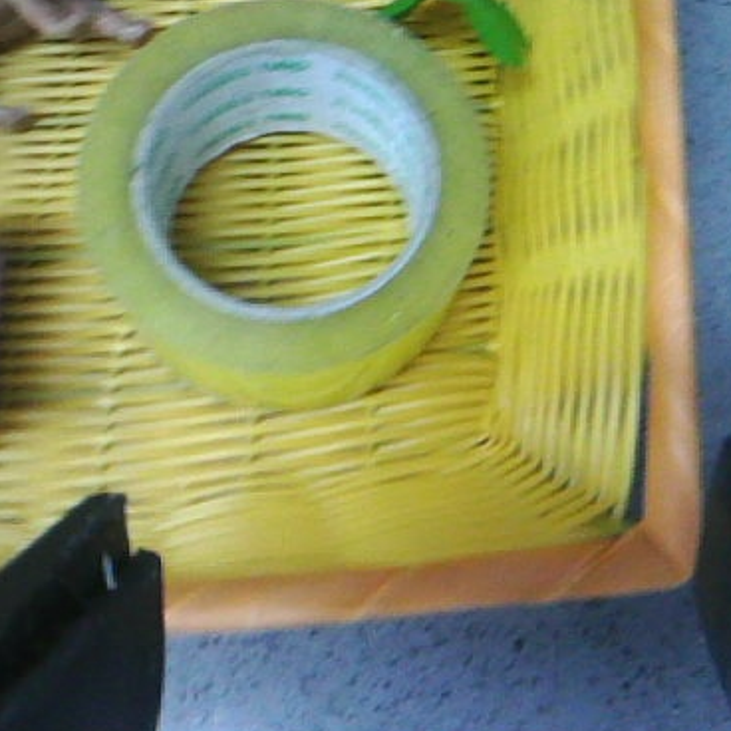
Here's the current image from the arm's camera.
> Compute the lateral displacement of the yellow basket seen at column 473, row 485 from the center of the fingertips. Measure in millimeters.
16 millimetres to the right
> how far from the tape seen at column 235, row 74 are the gripper tips right now
Options: 73 millimetres | 329 millimetres | 199 millimetres | 121 millimetres
199 millimetres
> I need the approach-axis distance from the fingertips to the yellow basket seen at column 473, row 485.
Options: 138 millimetres | 201 millimetres | 293 millimetres
138 millimetres
